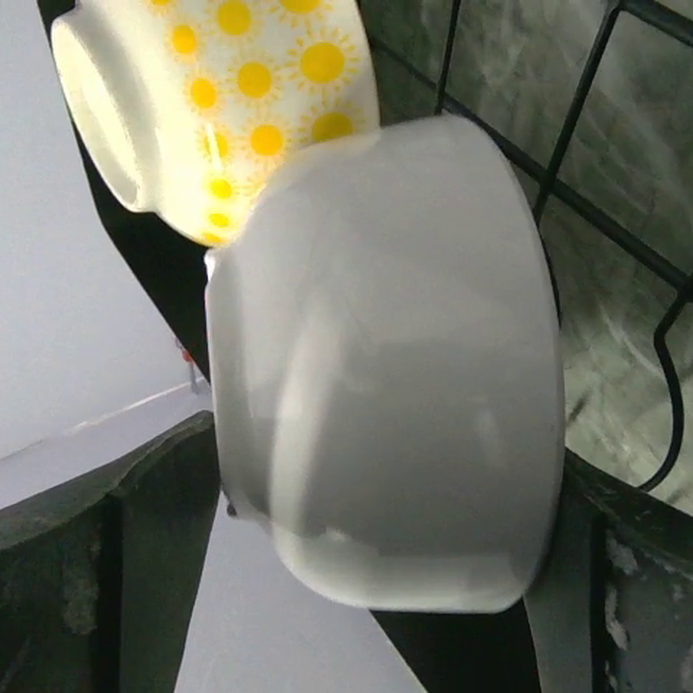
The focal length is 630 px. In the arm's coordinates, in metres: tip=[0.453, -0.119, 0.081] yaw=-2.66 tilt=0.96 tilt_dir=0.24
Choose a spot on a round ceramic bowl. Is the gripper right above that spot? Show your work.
Round ceramic bowl: pixel (383, 328)
Spot straight below the gripper: (556, 326)
Offset right in the picture ~ 0.026 m (as if seen from straight overhead; perspective puts the point's pixel left of the landing spot)
Offset up in the picture ~ 0.051 m
Picture right, in the arm's axes = (cos(yaw), sin(yaw)) = (cos(-2.66), sin(-2.66)) = (-0.886, -0.463)
Picture up, in the arm's axes = (-sin(yaw), cos(yaw)) = (0.463, -0.886)
Move = offset right * picture right + offset up * picture up = 0.026 * (-0.886, -0.463) + 0.051 * (0.463, -0.886) = (0.001, -0.057) m
Goal = tip + move = (0.453, -0.119) + (0.001, -0.057) = (0.454, -0.176) m
Distance to move = sqrt(0.001**2 + (-0.057)**2) = 0.057 m
Lined up (within 0.02 m)? 0.057 >= 0.02, so no
